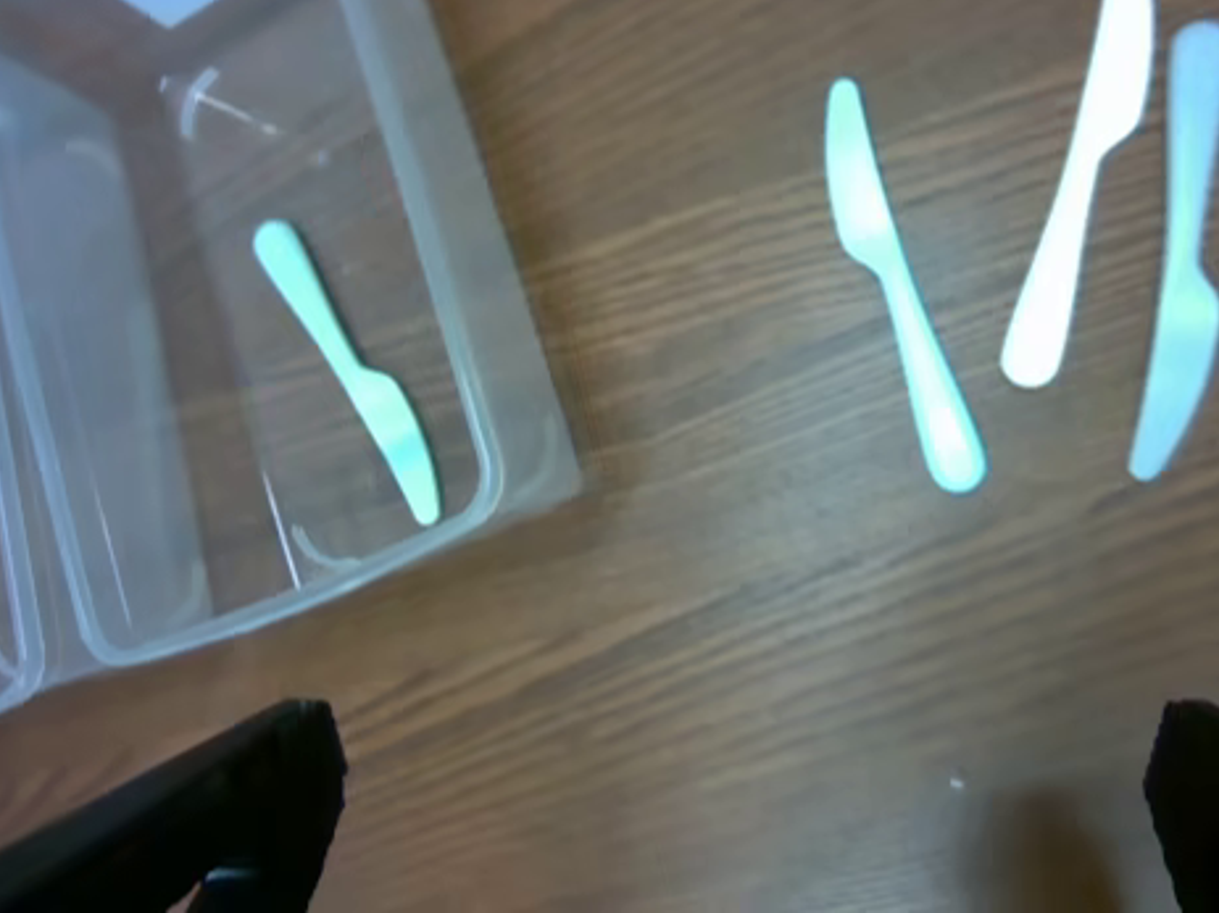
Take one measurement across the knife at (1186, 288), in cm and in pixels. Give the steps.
Real size ~ 16.9 cm
Opposite edges: (1169, 461), (1214, 22)
Size in pixels = sqrt((1214 - 1169)**2 + (461 - 22)**2) = 441 px
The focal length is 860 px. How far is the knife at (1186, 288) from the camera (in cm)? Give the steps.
Depth = focal length * real size / size in pixels = 860 * 16.9 / 441 = 33.0 cm
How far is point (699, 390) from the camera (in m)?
0.366
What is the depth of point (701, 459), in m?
0.364
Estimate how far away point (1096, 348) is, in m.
0.326
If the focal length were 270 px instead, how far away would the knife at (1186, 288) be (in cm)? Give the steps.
Depth = focal length * real size / size in pixels = 270 * 16.9 / 441 = 10.3 cm
